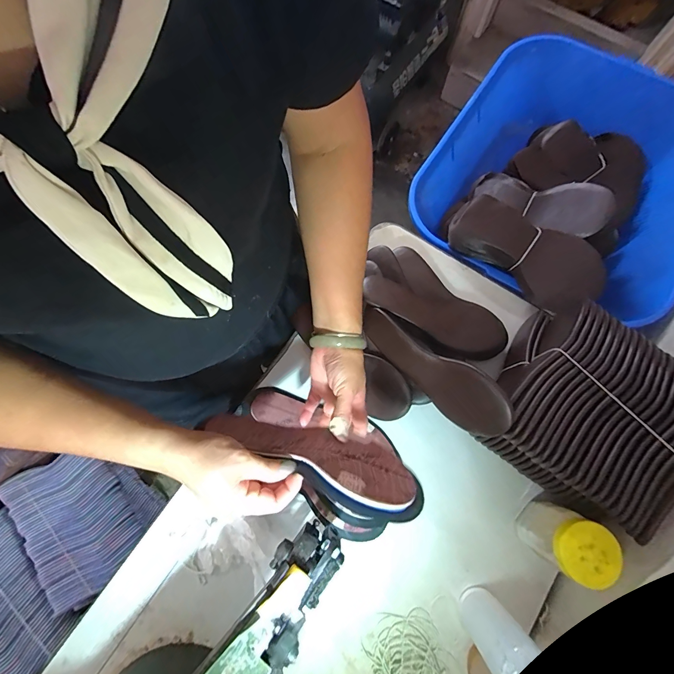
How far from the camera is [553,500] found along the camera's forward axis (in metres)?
0.488

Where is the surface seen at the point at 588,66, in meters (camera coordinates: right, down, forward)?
(0.574, -0.619, 0.775)

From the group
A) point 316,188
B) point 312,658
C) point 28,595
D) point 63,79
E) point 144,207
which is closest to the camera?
point 63,79

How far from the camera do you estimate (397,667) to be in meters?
0.452

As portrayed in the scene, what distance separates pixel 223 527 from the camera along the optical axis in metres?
0.500

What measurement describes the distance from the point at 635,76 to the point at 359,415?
3.209 feet

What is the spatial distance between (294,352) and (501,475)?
37.0 centimetres

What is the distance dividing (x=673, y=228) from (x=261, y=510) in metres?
0.920

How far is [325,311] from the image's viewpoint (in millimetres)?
399

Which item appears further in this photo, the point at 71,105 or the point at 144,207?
the point at 144,207

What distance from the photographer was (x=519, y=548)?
1.623 feet

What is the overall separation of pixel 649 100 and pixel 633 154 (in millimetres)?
111

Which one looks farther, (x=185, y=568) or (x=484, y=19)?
(x=484, y=19)

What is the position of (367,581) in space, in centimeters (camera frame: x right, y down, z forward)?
(4.3, 34.5, 47.8)

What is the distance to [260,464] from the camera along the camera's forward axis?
1.077ft

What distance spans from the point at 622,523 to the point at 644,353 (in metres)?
0.212

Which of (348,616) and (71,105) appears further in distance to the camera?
(348,616)

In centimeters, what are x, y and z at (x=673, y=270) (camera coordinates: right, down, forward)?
(62.9, -12.4, 63.4)

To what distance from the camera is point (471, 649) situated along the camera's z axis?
1.518ft

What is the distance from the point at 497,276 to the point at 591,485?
35.9 cm

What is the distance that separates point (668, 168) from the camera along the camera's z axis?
738 millimetres

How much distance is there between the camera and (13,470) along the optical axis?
991mm

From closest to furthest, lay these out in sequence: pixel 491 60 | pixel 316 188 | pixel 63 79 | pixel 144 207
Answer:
1. pixel 63 79
2. pixel 144 207
3. pixel 316 188
4. pixel 491 60
